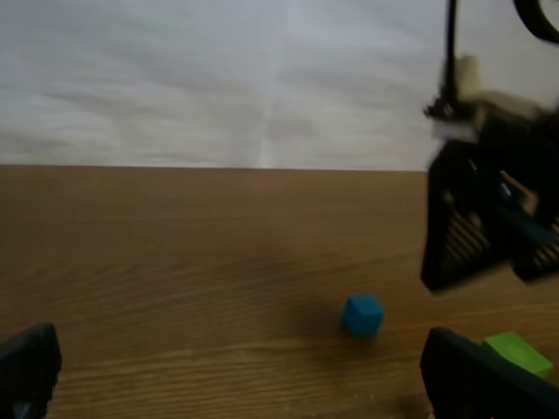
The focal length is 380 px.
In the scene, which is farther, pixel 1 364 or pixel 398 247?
pixel 398 247

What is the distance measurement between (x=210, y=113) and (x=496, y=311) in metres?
0.48

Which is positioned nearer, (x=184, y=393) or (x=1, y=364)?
(x=1, y=364)

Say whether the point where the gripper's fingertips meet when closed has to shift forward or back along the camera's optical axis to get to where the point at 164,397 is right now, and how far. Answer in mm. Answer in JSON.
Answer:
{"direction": "forward", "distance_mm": 174}

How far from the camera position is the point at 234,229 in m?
0.49

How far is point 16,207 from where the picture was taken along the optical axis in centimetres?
43.4

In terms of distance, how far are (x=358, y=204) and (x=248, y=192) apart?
0.18 metres

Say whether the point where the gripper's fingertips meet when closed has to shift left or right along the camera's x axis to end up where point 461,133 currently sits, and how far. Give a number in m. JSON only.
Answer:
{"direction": "right", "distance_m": 0.128}

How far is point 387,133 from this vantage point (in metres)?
0.76

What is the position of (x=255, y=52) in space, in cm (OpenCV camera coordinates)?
(-3.8, -24.5, 58.9)

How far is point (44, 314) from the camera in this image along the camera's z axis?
308 mm

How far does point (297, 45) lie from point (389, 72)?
7.35 inches

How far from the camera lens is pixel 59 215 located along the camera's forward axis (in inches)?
17.27

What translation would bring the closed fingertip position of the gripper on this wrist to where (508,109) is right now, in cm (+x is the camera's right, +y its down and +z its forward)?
(14.9, -9.7, 15.0)

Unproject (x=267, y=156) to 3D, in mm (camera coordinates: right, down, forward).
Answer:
(-23, -97, 691)

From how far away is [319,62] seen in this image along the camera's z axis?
25.03 inches

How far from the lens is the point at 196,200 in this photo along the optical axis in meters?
0.54

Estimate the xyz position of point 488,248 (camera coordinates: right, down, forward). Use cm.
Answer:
(11.4, 2.1, 22.1)

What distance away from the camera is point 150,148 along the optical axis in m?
0.60

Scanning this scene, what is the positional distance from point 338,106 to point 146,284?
0.48 metres

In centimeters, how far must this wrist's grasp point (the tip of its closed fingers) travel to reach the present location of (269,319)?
27.8

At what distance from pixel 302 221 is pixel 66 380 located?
35.9cm

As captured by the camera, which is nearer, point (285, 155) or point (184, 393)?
point (184, 393)

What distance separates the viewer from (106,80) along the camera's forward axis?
52.6 centimetres

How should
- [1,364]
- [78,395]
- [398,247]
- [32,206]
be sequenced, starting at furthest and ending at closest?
[398,247], [32,206], [78,395], [1,364]

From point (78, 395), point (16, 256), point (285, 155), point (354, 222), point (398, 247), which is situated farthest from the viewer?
point (285, 155)

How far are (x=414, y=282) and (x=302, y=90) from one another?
362mm
